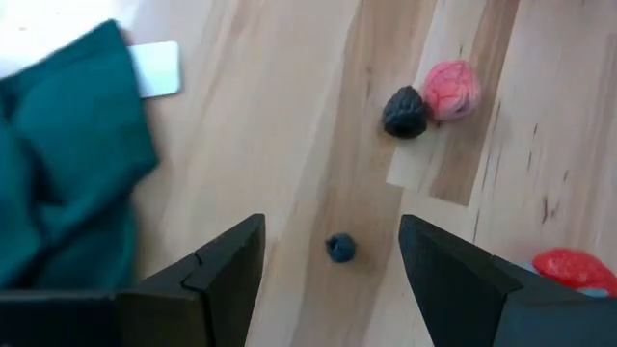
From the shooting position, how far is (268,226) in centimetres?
17.3

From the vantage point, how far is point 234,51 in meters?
0.188

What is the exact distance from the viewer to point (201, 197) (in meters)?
0.179

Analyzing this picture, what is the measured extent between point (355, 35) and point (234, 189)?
0.113 m

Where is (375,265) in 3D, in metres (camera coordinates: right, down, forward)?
(0.034, 0.047, 0.166)

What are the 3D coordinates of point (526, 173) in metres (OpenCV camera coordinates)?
(0.114, -0.001, 0.164)

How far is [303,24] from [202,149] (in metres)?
0.095

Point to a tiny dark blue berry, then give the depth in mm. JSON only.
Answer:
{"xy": [339, 248], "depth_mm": 159}

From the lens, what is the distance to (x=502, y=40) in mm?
173

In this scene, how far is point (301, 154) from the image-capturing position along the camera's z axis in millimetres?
176

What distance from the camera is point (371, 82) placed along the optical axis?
6.98 inches

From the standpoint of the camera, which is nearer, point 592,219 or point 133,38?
point 592,219

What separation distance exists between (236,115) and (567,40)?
0.619 ft

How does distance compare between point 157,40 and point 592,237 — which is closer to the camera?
point 592,237

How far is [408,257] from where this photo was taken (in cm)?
9.9

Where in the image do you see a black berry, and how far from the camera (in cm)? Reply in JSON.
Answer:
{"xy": [404, 112], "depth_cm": 15.6}

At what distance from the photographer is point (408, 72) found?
176 millimetres

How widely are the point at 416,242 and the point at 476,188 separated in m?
0.092

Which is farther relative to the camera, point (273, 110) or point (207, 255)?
point (273, 110)
